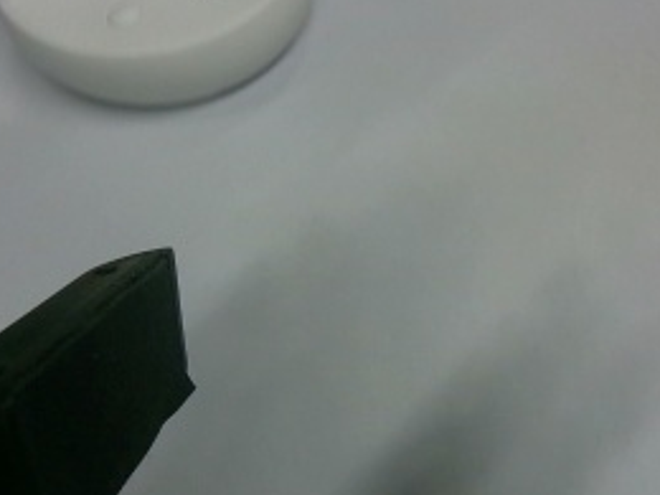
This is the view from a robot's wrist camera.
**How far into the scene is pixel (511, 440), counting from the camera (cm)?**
15.5

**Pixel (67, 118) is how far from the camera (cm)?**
22.5

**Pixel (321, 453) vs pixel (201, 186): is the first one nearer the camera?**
Yes

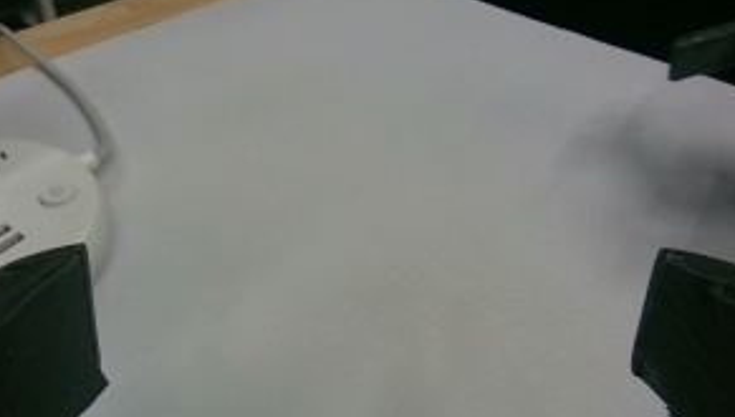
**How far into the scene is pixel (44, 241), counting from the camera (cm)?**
22.0

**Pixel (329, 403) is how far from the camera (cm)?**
21.8

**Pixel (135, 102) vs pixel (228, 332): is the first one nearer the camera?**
No

